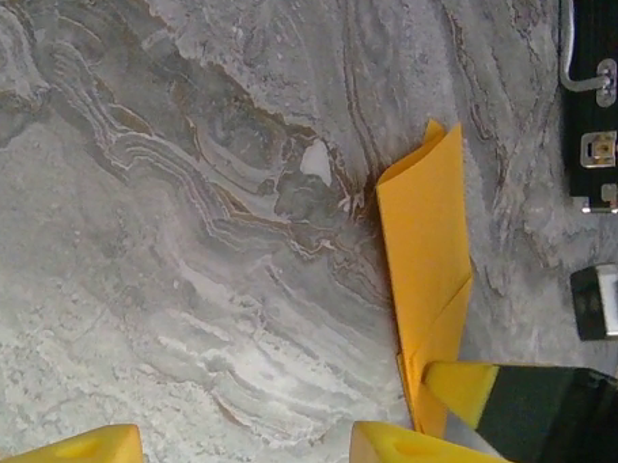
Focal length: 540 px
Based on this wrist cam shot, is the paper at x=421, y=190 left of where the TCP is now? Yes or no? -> No.
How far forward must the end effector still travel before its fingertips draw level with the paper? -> 20.2cm.
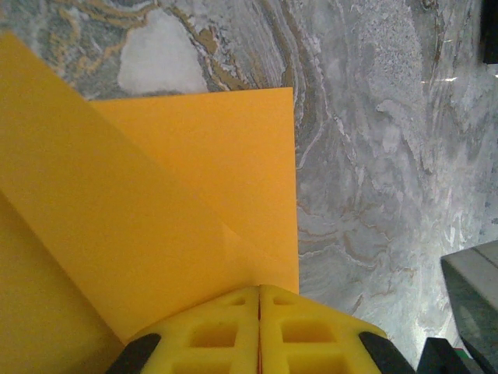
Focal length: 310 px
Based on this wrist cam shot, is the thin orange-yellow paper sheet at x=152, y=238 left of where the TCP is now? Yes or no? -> Yes.
